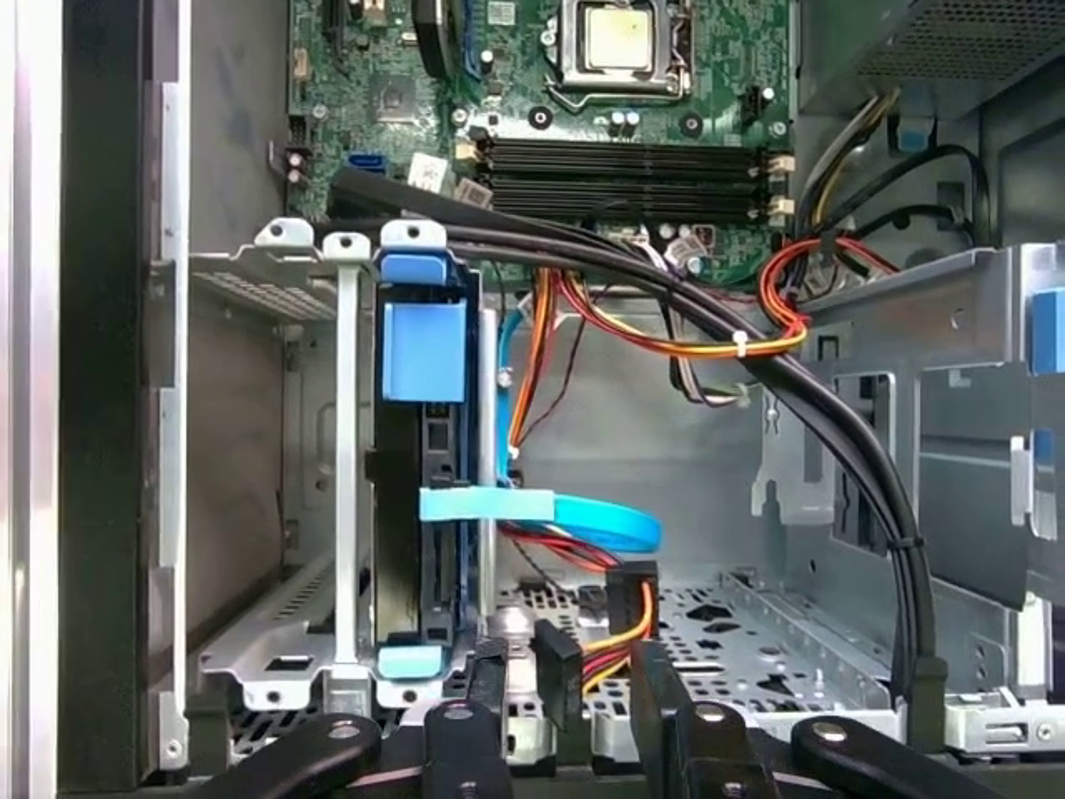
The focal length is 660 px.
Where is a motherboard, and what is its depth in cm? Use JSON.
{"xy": [611, 115], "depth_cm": 31.5}
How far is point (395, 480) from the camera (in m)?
0.179
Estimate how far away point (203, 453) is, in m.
0.228
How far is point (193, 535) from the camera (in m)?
0.215
